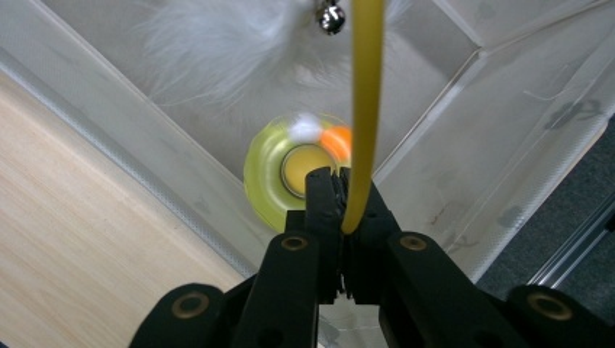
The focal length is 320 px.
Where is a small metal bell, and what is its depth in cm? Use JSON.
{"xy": [325, 18], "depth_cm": 30.4}
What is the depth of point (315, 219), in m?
0.086
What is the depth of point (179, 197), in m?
0.133
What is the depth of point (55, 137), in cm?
30.9
